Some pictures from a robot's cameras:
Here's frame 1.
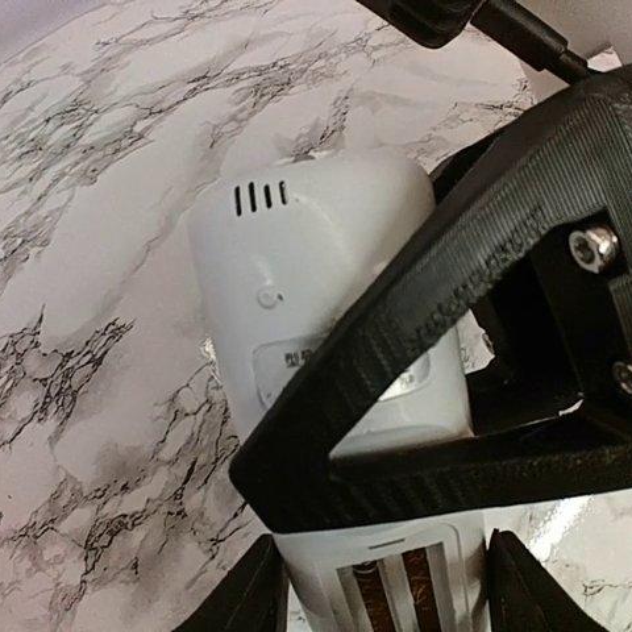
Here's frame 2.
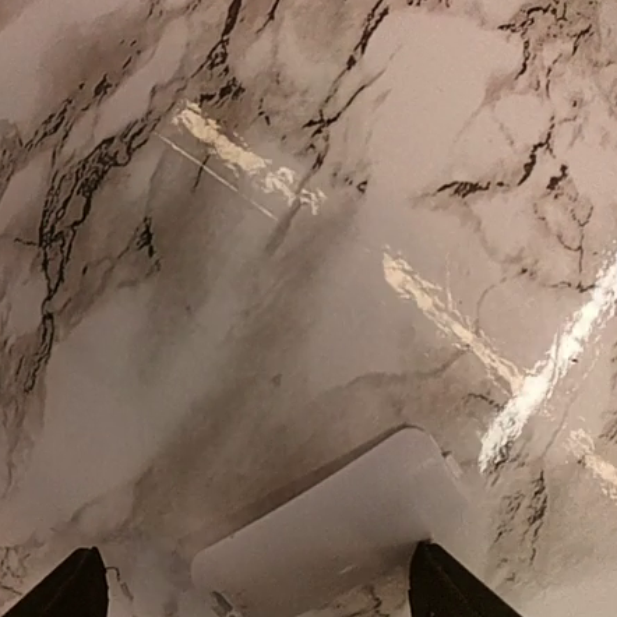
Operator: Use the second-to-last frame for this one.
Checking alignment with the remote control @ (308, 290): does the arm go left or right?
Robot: left
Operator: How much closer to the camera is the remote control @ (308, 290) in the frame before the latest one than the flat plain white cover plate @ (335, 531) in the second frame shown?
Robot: 3 cm
